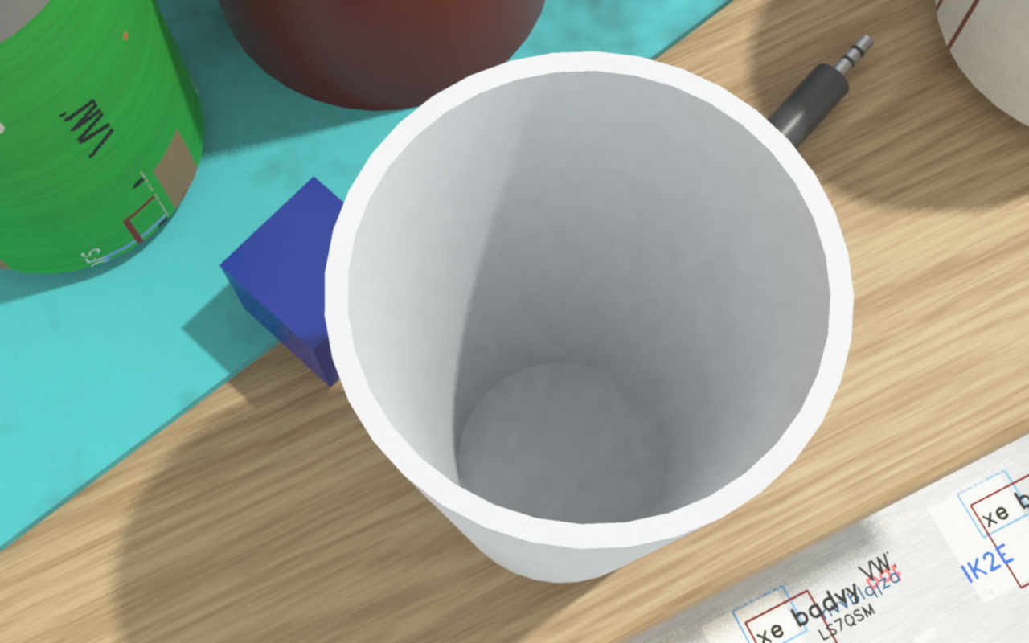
Is it the point at (308, 203) or the point at (440, 198) that's closer to the camera? Answer in JSON. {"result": "point at (440, 198)"}
Is it the point at (832, 198) or the cup @ (588, 307) that's closer to the camera? Answer in JSON. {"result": "cup @ (588, 307)"}
Is it the point at (544, 239) or the point at (631, 504) that's closer to the camera? Answer in JSON. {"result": "point at (544, 239)"}
Need depth of the point at (525, 477) from the camera. Measure in centimeters. Answer in JSON. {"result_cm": 27.3}
Tell me how far into the scene the point at (116, 417) sits, measured from the camera. Measure in centimeters. Answer in JSON. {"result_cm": 27.8}
